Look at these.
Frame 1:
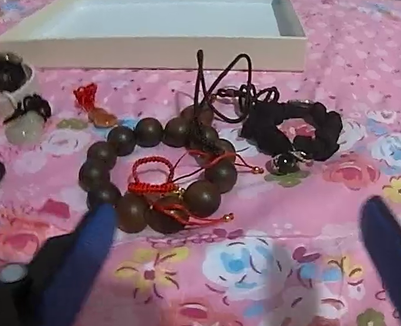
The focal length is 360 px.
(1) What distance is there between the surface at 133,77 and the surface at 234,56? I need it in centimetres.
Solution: 9.4
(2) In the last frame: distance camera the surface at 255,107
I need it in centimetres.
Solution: 25.3
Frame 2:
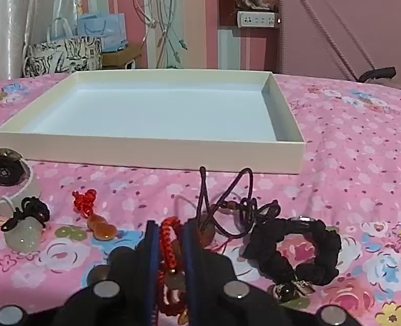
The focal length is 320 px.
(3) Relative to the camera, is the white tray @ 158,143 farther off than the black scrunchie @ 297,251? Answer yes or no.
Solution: Yes.
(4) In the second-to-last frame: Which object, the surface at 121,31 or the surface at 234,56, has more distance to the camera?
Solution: surface at 121,31
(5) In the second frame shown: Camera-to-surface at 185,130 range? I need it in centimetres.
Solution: 37.5
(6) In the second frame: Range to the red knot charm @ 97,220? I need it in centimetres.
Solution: 23.1
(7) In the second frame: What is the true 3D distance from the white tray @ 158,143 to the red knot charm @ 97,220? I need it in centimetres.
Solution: 9.4
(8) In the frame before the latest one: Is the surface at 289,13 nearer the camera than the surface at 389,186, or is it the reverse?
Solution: surface at 389,186
